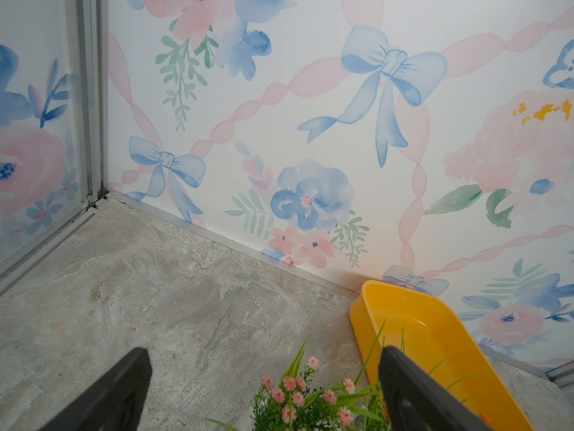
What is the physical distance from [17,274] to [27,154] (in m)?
0.15

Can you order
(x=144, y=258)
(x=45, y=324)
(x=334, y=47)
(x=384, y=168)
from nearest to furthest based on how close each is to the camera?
(x=45, y=324) → (x=334, y=47) → (x=144, y=258) → (x=384, y=168)

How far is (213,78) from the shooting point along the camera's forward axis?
0.36 meters

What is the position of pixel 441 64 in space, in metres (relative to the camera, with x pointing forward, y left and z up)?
(0.348, -0.205, 0.190)

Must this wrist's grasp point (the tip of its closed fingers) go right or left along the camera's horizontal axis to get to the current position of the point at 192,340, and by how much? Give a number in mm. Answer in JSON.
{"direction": "left", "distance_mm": 123}

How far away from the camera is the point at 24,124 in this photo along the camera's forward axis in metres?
0.28

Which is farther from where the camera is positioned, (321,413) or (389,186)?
(389,186)

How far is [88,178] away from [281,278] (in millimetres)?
400

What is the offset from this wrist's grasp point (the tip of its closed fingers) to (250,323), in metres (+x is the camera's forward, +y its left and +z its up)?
(0.286, 0.052, -0.109)

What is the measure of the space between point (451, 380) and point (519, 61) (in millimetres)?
510

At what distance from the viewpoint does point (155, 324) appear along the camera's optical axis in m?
0.31

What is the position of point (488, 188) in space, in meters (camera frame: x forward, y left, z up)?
(0.440, -0.336, 0.043)

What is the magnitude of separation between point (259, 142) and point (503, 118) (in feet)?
1.19

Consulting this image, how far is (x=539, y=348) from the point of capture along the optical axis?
0.65m

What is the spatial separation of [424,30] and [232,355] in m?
0.48

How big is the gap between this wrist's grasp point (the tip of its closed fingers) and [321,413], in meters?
0.14

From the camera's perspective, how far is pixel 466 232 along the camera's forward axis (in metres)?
0.49

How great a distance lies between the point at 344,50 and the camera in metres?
0.34

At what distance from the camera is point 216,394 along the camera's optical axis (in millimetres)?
291

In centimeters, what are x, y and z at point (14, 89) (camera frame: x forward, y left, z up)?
(25.7, 32.2, 14.0)

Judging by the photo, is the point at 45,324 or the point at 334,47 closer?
the point at 45,324

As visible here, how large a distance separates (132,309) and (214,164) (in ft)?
0.82

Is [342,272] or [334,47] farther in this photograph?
[342,272]

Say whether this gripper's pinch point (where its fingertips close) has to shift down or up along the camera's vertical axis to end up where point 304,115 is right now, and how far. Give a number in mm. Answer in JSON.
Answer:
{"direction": "up", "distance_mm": 197}

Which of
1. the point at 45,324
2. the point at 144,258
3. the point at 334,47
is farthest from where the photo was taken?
the point at 144,258

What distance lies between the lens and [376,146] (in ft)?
1.33

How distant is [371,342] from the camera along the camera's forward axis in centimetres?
40.3
